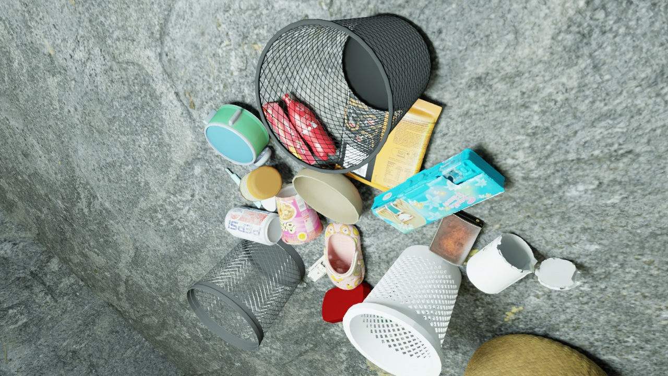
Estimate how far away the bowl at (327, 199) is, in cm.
94.8
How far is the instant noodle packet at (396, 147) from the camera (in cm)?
82.8
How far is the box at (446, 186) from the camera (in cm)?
81.8
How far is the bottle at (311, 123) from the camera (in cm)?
89.0
